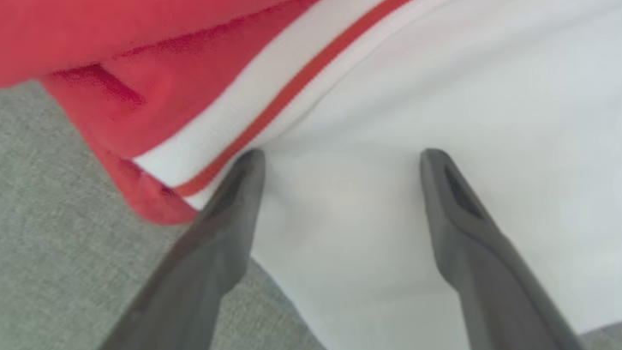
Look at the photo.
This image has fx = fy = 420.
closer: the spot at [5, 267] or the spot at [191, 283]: spot at [191, 283]
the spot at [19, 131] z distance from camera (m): 0.12
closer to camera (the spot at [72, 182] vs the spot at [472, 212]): spot at [472, 212]
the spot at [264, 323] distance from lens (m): 0.10
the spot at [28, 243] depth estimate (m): 0.12
